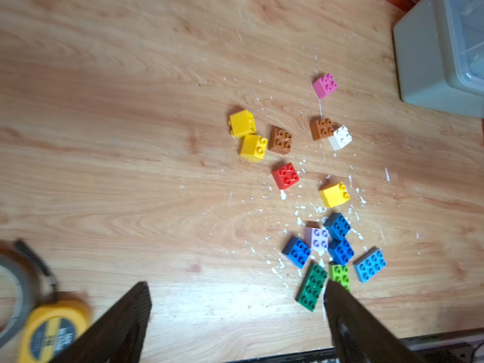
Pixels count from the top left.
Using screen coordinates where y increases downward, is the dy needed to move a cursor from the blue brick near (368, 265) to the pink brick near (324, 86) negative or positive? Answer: negative
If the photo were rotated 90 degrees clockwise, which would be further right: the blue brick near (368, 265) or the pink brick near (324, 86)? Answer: the pink brick
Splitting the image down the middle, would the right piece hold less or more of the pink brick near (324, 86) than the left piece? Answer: more
